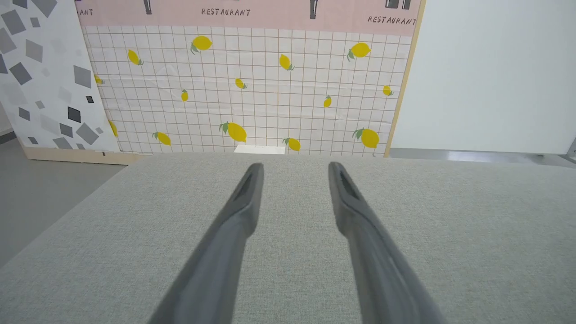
(1) Report the point-to-point distance between the surface at (271, 235) and the surface at (204, 219).
Solution: ~0.093 metres
(2) the depth at the surface at (271, 235)?
Solution: Close to 0.275 metres.
(3) How far away from the viewer does the surface at (57, 40) sit?
Solution: About 0.824 metres from the camera.
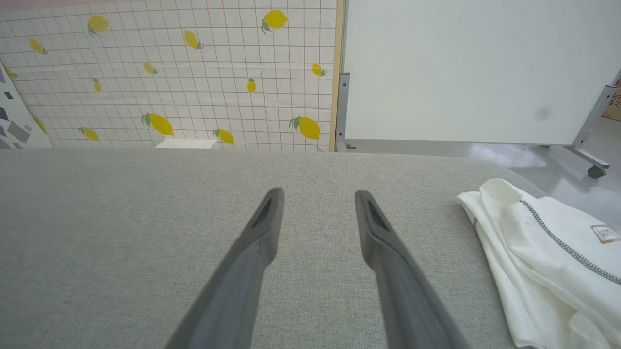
(4) Report the point-to-point distance between the surface at (452, 94) and the surface at (285, 19).
Solution: ~0.733 metres
(5) the depth at the surface at (452, 94)?
Solution: Close to 0.979 metres.
(6) How far away from the viewer does the surface at (99, 279) sit?
Solution: About 0.200 metres from the camera.
